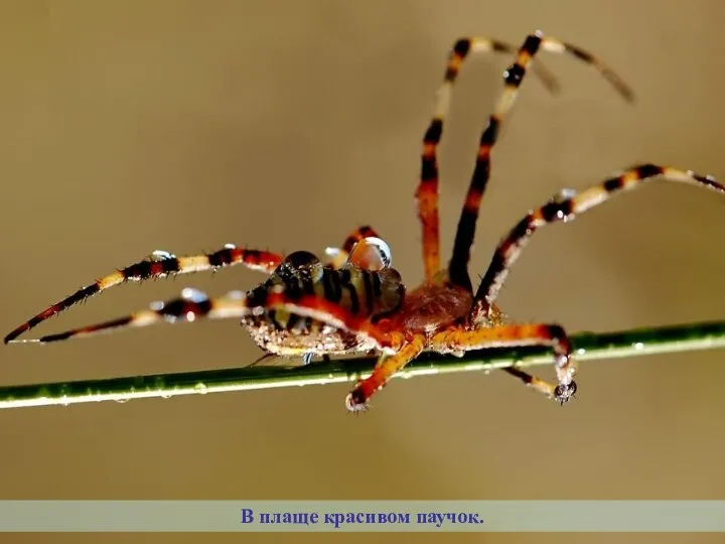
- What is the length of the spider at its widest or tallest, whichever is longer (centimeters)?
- 4.2 cm end to end.
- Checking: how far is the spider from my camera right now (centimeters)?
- Roughly 6.2 cm from the viewpoint.
